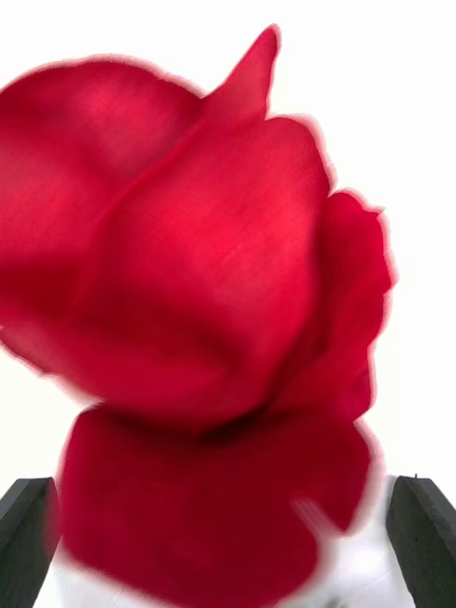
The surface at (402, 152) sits 10.2 cm from the camera.
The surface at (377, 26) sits 10.2 cm from the camera.
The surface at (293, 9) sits 10.2 cm from the camera.
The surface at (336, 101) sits 10.2 cm from the camera.
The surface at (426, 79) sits 10.1 cm from the camera.
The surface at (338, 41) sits 10.2 cm from the camera.
